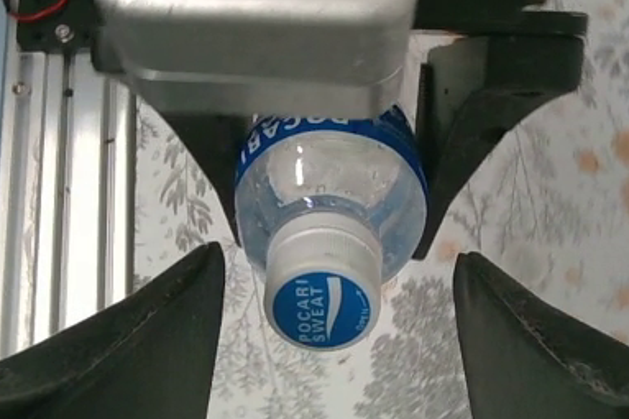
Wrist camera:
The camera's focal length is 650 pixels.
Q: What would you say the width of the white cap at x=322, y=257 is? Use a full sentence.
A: Width-wise, the white cap at x=322, y=257 comes in at 2.8 centimeters.
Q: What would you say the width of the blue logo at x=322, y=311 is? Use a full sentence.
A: Width-wise, the blue logo at x=322, y=311 comes in at 2.4 centimeters.
